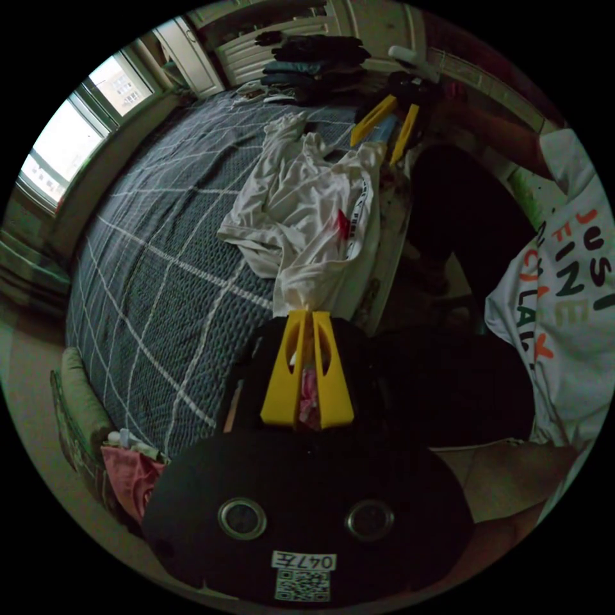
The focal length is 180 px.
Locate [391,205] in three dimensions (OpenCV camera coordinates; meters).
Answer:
(0.161, -0.210, 0.301)

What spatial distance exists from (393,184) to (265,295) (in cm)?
35.6

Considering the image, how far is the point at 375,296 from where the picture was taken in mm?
292

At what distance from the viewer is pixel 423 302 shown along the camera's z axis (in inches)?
27.42

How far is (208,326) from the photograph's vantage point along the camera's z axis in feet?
0.905

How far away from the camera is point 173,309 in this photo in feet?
0.999

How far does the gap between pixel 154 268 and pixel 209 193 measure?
0.804 ft

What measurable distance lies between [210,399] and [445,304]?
2.786 ft

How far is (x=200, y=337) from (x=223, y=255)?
16.1 cm

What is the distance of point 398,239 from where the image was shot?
1.022 feet

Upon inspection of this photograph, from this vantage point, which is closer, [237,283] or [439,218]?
[237,283]

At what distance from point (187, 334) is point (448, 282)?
2.998 feet

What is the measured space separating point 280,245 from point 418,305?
67.5cm

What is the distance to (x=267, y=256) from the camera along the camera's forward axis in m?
0.274

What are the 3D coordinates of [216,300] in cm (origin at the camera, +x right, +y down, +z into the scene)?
(-15.8, -2.0, 28.3)

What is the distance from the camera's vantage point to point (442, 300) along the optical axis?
25.82 inches

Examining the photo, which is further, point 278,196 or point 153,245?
point 153,245

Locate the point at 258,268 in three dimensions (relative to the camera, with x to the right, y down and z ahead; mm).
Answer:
(-82, -70, 279)

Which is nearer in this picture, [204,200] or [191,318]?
[191,318]

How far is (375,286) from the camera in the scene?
29.0 cm

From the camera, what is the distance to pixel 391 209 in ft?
0.984
